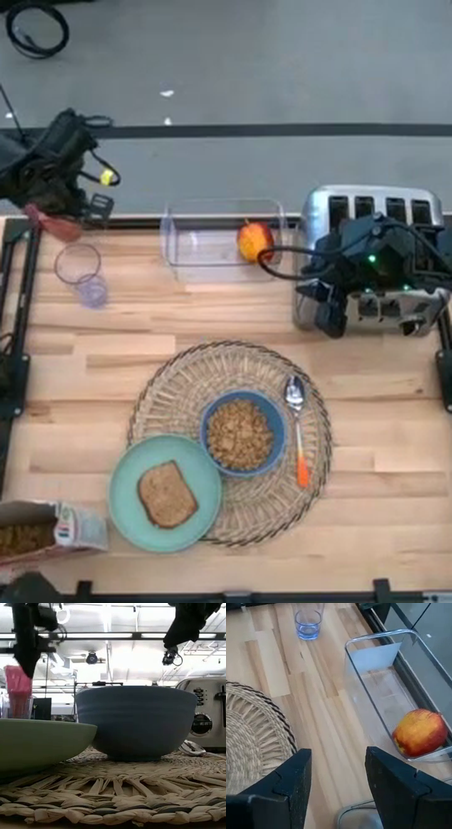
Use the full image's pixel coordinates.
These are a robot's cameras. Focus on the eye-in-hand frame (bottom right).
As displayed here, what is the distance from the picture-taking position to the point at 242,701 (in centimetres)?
38.2

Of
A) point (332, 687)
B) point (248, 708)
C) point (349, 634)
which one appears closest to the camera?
point (248, 708)

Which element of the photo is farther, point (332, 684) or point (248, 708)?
point (332, 684)

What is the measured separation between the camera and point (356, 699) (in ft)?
1.43

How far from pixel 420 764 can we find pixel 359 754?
112 millimetres

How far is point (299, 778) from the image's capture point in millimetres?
69

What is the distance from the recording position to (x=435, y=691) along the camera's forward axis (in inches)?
16.72

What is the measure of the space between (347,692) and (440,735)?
19.3 cm

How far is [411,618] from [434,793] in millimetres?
2263

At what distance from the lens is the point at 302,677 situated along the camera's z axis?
0.44 meters

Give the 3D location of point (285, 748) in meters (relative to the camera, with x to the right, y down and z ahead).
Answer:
(-0.095, 0.057, 0.353)

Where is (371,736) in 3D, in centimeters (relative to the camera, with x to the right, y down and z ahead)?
(6.2, 3.9, 39.9)

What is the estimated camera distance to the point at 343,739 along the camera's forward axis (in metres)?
0.39

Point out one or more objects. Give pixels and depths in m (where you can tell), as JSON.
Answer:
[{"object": "clear tray", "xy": [374, 659]}, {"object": "orange-red fruit", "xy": [420, 731], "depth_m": 0.340}]

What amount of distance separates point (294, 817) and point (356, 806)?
0.946ft

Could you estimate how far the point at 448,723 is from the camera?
0.42 meters

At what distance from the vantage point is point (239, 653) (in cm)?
45.2

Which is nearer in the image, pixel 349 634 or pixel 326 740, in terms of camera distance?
pixel 326 740
